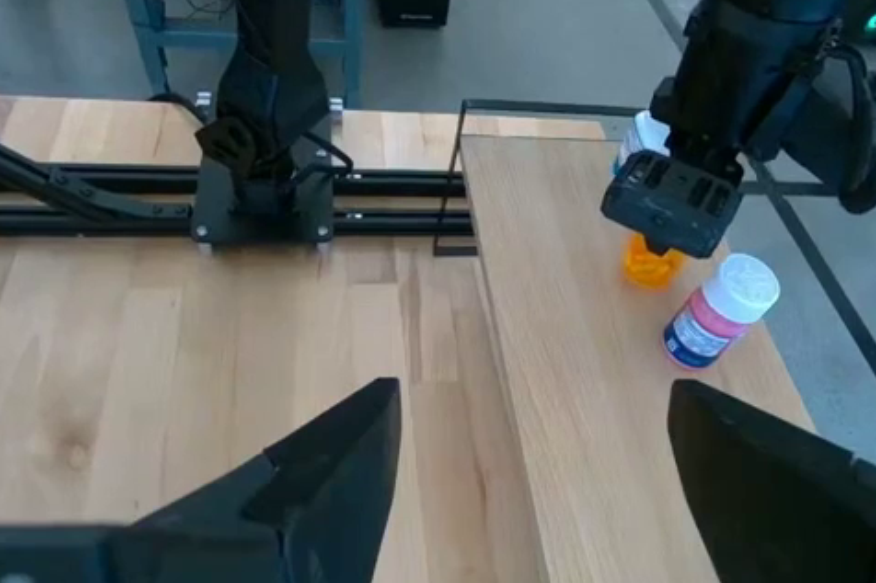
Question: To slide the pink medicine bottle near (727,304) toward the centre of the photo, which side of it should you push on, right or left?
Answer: right

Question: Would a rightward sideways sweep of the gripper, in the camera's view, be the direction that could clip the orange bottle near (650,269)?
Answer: yes

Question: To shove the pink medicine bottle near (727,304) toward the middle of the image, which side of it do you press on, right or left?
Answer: right

